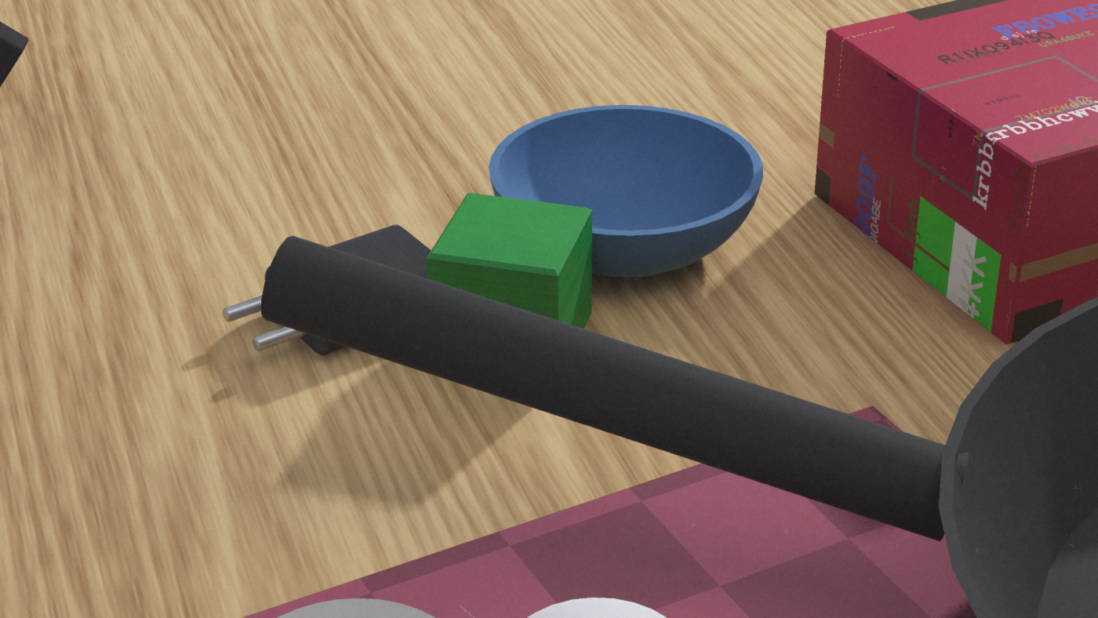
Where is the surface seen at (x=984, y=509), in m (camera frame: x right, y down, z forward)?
(0.102, 0.047, 0.466)

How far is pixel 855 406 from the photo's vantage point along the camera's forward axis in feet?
1.829

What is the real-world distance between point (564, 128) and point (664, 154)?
34mm

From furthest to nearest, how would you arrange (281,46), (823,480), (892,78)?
(281,46) → (892,78) → (823,480)

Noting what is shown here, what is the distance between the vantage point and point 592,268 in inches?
23.60

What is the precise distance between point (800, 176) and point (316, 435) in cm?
21.0

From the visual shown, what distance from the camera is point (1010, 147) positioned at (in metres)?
0.559

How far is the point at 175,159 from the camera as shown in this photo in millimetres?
685

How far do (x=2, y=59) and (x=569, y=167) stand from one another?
8.11 inches

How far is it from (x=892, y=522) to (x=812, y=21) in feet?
1.161

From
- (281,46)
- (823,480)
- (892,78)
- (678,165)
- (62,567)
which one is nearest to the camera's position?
(823,480)

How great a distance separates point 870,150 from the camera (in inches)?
24.49

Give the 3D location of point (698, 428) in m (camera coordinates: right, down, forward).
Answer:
(0.035, 0.028, 0.465)

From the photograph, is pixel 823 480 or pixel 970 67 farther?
pixel 970 67

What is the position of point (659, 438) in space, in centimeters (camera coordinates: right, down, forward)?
(2.6, 3.1, 47.0)

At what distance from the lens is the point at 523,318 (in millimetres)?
477

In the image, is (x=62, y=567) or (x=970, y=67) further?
(x=970, y=67)

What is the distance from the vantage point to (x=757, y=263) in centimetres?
62.4

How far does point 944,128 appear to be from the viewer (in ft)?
1.913

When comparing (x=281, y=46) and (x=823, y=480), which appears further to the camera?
(x=281, y=46)

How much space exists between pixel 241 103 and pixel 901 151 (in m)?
0.249

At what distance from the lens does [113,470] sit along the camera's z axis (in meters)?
0.535

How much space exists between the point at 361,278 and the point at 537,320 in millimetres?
44
